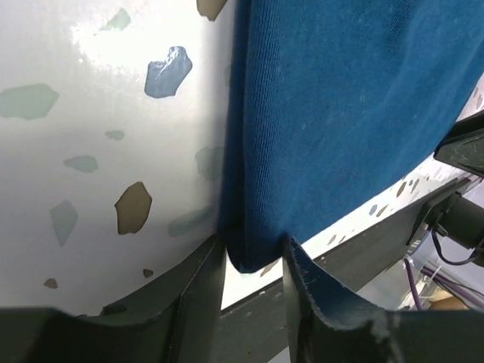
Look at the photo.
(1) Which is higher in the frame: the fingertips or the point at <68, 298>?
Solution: The fingertips are higher in the frame.
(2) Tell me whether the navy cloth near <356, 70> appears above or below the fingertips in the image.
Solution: The navy cloth near <356, 70> appears above the fingertips in the image.
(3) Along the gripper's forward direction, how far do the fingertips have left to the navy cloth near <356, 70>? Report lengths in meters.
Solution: About 0.042 m, forward only.
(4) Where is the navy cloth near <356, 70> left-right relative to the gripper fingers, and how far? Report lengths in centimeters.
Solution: Should be 4.3 cm right.
